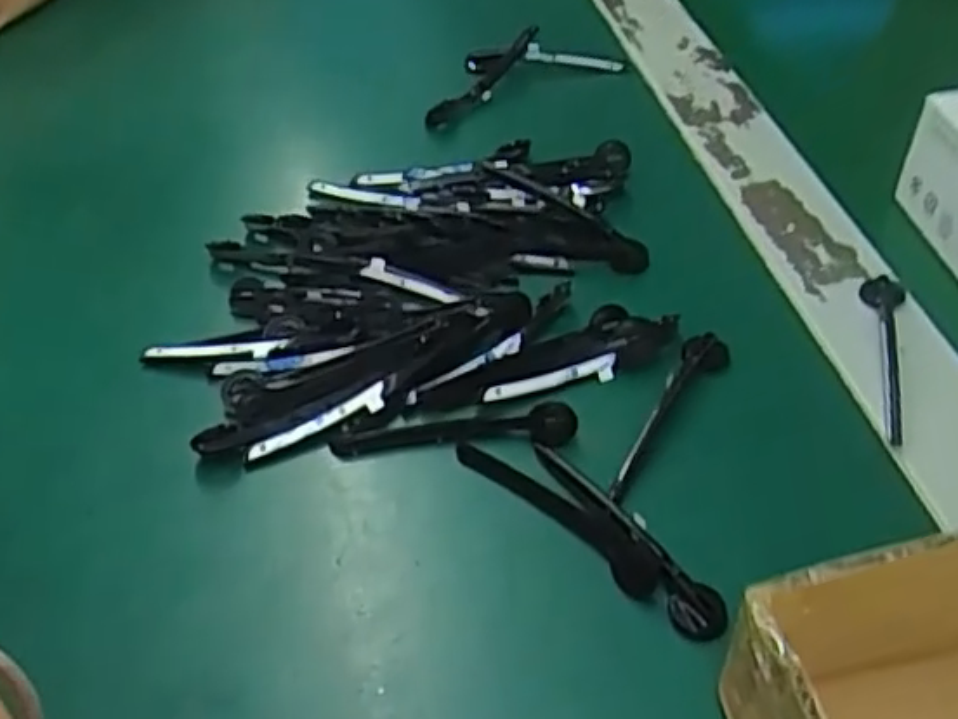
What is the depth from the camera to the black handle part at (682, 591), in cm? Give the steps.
Opposite edges: (534, 446), (721, 635)
Actual size across the view ≈ 7.3 cm
Size in the image = √((721 - 534)² + (635 - 446)²) = 266 px
Focal length ≈ 970 px
Depth = focal length · actual size / size in the image = 970 · 7.3 / 266 = 26.6 cm
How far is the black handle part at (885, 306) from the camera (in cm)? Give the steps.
Opposite edges: (868, 278), (899, 447)
Actual size across the view ≈ 5.5 cm
Size in the image = √((899 - 868)² + (447 - 278)²) = 172 px
Depth = focal length · actual size / size in the image = 970 · 5.5 / 172 = 31.0 cm
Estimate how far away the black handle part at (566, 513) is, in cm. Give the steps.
Opposite edges: (466, 444), (654, 592)
Actual size across the view ≈ 6.7 cm
Size in the image = √((654 - 466)² + (592 - 444)²) = 239 px
Depth = focal length · actual size / size in the image = 970 · 6.7 / 239 = 27.2 cm
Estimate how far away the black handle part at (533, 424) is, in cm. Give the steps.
Opposite edges: (330, 438), (577, 426)
Actual size across the view ≈ 7.6 cm
Size in the image = √((577 - 330)² + (438 - 426)²) = 247 px
Depth = focal length · actual size / size in the image = 970 · 7.6 / 247 = 29.8 cm
